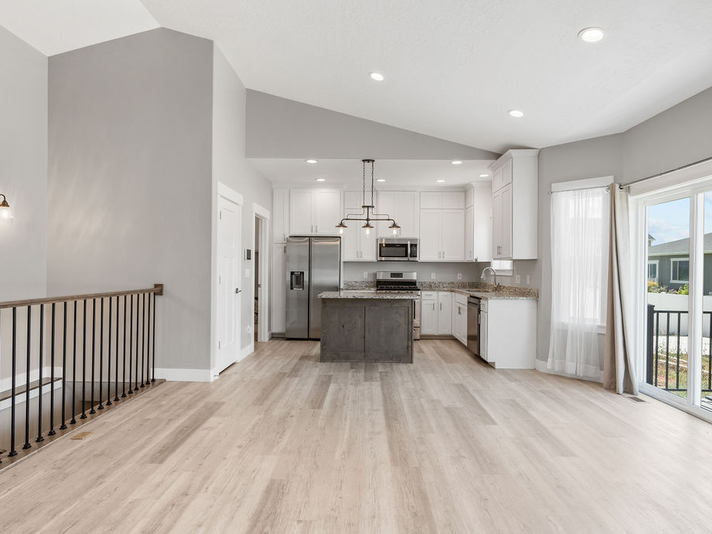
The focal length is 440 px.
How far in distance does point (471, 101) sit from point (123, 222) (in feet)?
12.4

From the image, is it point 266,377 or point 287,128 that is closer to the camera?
point 266,377

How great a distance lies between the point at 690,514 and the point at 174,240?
4.52 meters

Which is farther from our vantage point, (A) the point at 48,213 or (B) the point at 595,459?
(A) the point at 48,213

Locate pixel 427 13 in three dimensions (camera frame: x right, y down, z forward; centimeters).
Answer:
(51, -182, 316)

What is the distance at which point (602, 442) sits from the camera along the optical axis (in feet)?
9.79

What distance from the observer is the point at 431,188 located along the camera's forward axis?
7537 millimetres

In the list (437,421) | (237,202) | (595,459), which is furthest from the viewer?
(237,202)

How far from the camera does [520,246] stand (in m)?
5.30

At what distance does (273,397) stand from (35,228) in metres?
3.01

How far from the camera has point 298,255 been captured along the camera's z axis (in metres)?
7.18

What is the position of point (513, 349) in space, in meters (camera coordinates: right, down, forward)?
(1.90, 1.00, 5.30)

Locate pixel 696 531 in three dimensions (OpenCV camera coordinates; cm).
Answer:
(153, 119, 196)

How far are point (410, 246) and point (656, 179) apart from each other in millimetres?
4009

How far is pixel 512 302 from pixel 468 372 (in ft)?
3.31

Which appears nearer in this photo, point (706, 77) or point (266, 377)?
point (706, 77)

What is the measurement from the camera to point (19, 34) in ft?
13.9

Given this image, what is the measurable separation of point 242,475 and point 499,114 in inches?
158

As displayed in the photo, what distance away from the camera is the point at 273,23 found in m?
3.93

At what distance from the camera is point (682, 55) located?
2.91 meters

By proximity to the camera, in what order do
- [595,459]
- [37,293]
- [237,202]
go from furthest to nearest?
1. [237,202]
2. [37,293]
3. [595,459]

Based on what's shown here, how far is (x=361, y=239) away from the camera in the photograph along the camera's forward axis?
7562 millimetres

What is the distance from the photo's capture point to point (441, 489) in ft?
7.61
